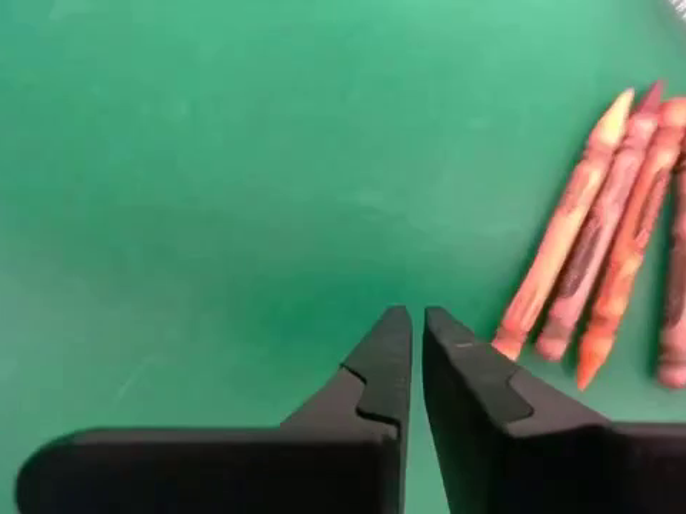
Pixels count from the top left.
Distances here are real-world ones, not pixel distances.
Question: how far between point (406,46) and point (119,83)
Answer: 3.6 inches.

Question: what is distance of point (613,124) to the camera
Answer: 5.3 inches.

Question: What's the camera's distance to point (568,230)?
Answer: 5.4 inches.

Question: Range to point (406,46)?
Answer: 5.7 inches.

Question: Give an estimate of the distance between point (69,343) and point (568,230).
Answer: 6.4 inches.

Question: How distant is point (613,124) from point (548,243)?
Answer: 1.6 inches.

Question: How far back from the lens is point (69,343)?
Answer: 6.2 inches.

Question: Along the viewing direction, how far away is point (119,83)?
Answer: 6.0 inches.

